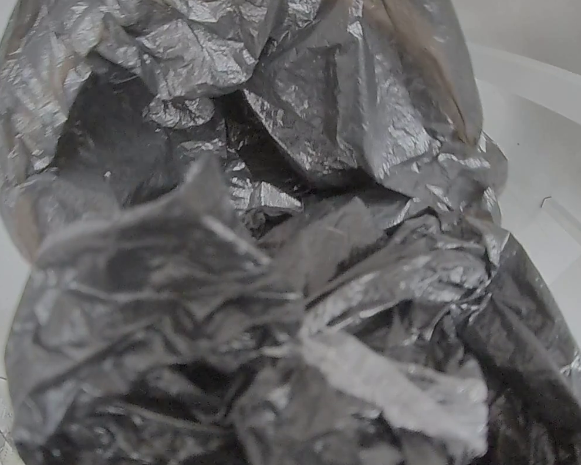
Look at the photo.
the depth at pixel x=514, y=30 in centimeters? Leave out the unit.
31.2
Estimate the real-world distance between pixel x=539, y=210 and pixel x=504, y=14. [centimeters] Leave out the unit.
43.6
Depth difference? pixel x=539, y=210 vs. pixel x=539, y=163. [centimeters] Leave out the unit.
8.4
Quick one: depth of pixel x=521, y=198 in centimeters? Leave out the unit.
52.3
Quick one: depth of pixel x=476, y=37 in centimeters? Leave out the unit.
31.8
How far is pixel x=521, y=198 to pixel x=476, y=37 in centimeters? Leave out the unit.
35.1
Work out how far pixel x=539, y=163 is from pixel x=541, y=149. [centimeters] Leave out the unit.
3.1
How far off is pixel x=504, y=14 from whoever took this picture in centimeters? Leave out the unit.
29.7
